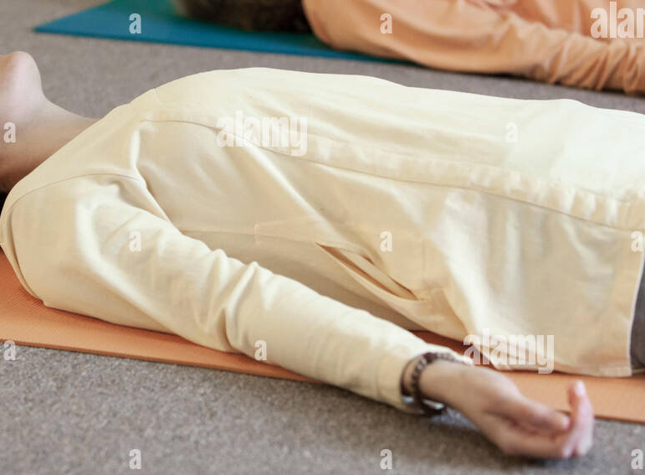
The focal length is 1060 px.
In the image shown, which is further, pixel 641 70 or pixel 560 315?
pixel 641 70

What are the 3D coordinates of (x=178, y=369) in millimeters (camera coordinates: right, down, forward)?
(-179, 164, 1327)

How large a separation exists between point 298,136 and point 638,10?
4.41 ft

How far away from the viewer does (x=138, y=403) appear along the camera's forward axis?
1266mm

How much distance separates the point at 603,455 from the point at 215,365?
0.46 metres

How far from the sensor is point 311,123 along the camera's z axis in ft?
4.43

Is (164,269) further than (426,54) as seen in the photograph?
No

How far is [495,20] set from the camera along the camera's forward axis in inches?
98.0

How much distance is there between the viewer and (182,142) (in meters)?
1.34

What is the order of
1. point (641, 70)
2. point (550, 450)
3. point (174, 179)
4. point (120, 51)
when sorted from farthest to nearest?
point (120, 51)
point (641, 70)
point (174, 179)
point (550, 450)

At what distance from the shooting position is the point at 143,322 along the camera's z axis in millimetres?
1370

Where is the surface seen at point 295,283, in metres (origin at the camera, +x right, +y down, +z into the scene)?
(-0.03, 0.05, 1.25)

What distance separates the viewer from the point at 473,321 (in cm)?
124

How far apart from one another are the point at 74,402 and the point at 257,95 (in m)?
0.45

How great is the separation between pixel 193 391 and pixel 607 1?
1564mm

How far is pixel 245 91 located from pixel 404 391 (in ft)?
1.51

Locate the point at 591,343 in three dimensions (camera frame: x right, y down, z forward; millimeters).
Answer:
(308, 120, 1246)

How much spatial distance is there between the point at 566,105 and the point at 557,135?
0.12m

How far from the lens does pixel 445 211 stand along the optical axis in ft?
4.12

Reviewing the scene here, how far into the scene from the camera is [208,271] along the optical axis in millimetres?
1259

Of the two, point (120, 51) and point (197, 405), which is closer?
point (197, 405)

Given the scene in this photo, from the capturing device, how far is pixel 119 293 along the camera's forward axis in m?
1.31

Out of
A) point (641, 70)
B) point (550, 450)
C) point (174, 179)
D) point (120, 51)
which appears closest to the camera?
point (550, 450)
